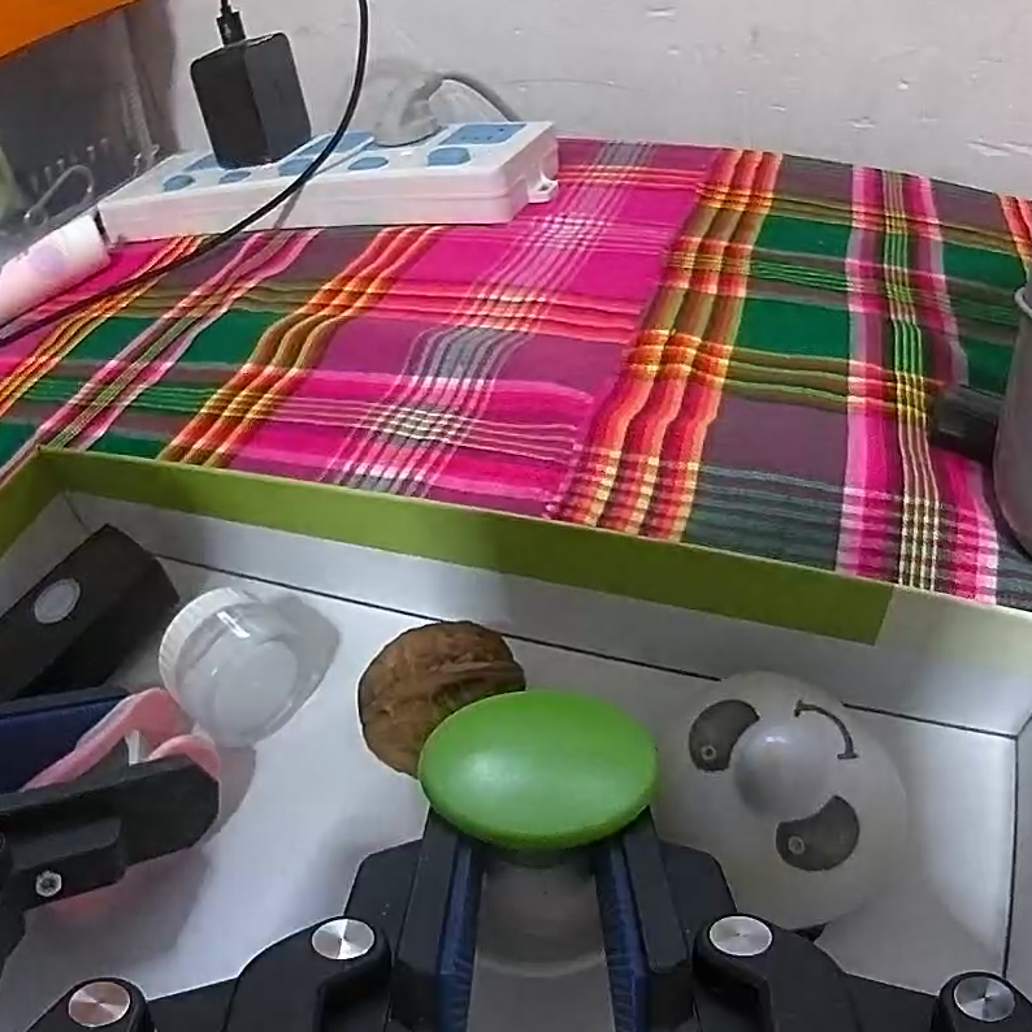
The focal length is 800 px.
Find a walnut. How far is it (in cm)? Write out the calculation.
Pixel: (429, 671)
Endpoints: (363, 737), (497, 634)
Apparent size = √((497 - 363)² + (737 - 634)²) = 169 px
Actual size ≈ 3.0 cm
Distance = focal length · actual size / apparent size = 800 · 3.0 / 169 = 14.2 cm
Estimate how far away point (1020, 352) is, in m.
0.14
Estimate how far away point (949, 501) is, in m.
0.18
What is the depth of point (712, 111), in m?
0.40
